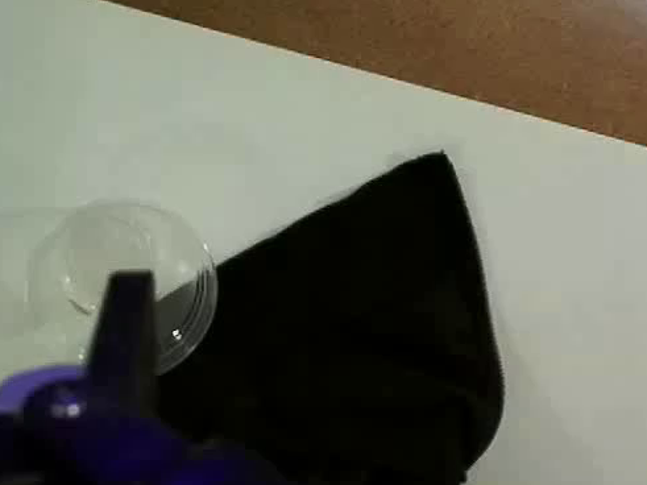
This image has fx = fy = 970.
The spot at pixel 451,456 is 70 mm above the table.
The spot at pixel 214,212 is 0 mm above the table.
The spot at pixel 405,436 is 63 mm above the table.
